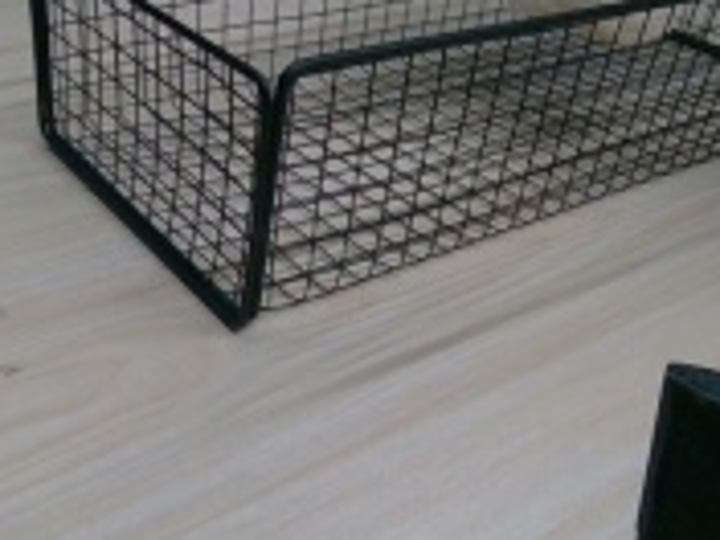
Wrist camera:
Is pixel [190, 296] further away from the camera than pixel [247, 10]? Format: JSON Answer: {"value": false}
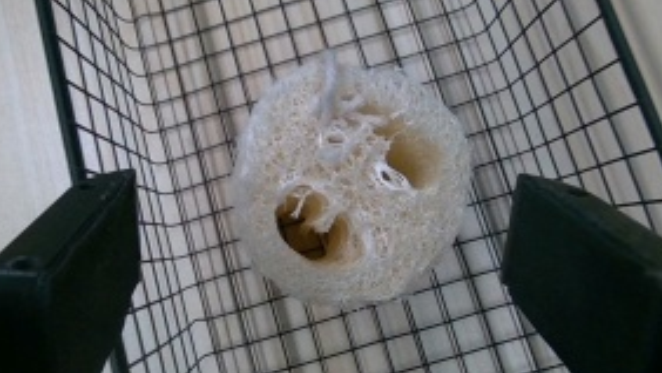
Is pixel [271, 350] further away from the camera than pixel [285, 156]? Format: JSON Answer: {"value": true}
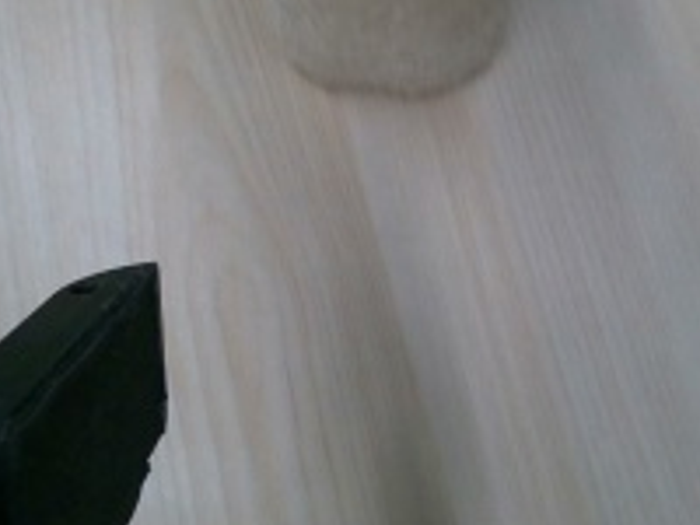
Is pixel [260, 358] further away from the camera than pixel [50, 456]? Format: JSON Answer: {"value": true}
